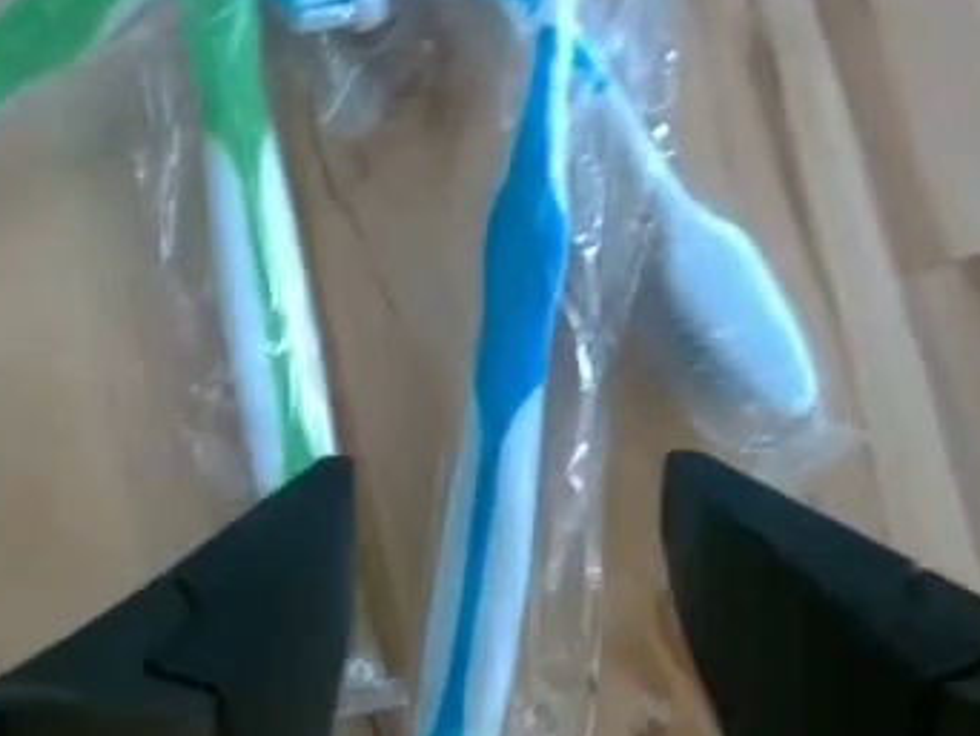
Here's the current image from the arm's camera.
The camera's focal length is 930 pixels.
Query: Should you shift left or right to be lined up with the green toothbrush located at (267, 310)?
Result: left
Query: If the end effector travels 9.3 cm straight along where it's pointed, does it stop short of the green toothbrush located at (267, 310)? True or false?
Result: false
